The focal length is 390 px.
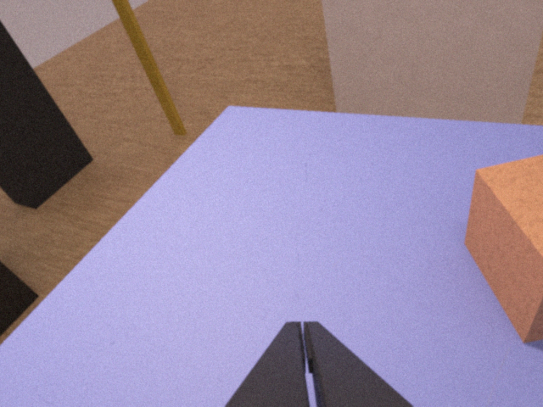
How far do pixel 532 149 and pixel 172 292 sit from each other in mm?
316

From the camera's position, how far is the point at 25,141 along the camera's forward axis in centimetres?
204.5

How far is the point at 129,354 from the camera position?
0.27m

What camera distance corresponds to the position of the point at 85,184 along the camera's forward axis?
2224mm

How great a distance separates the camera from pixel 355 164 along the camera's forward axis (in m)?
0.36

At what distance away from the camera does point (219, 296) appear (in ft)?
0.95

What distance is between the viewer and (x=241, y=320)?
0.889 ft

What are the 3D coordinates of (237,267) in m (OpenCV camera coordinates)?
(-0.026, 0.049, 0.306)

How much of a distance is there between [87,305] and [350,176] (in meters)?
0.24

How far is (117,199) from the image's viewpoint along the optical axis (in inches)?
80.57

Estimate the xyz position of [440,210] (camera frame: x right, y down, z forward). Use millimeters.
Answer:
(131, 6, 299)

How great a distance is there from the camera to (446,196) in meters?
0.31

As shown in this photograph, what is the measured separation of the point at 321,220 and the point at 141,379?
172 mm

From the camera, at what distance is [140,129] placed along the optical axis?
2557 millimetres

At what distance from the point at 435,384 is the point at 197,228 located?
22.0 centimetres

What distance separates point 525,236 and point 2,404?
0.33 m

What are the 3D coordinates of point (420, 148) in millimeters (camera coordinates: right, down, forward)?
(137, -50, 358)
